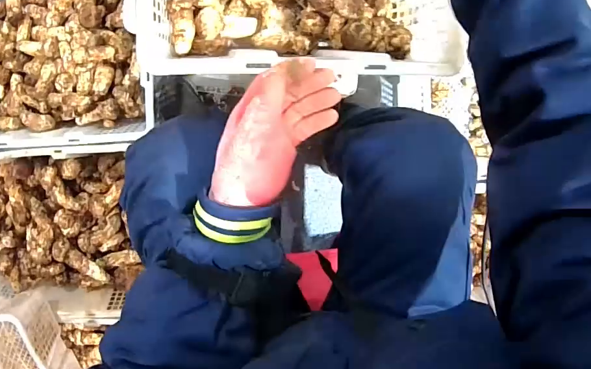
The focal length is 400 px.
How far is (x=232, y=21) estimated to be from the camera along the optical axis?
44.3 cm

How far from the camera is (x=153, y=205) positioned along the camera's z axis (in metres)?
0.37

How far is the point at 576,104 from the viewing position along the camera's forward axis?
21.9 centimetres

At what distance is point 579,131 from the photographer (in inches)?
8.61

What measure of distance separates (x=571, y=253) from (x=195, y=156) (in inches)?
12.50

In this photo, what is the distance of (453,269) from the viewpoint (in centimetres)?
42.9

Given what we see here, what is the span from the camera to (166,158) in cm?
37.0

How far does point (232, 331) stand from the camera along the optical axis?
327 mm

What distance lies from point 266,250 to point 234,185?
0.06m

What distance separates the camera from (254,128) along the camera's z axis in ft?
0.98

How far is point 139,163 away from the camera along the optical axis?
14.93 inches

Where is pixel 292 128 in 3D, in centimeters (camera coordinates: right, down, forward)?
(-0.3, -5.2, 36.9)

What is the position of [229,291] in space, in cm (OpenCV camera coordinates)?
(-5.5, 9.2, 32.8)

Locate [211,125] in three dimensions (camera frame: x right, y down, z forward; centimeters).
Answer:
(-8.0, -5.6, 37.4)
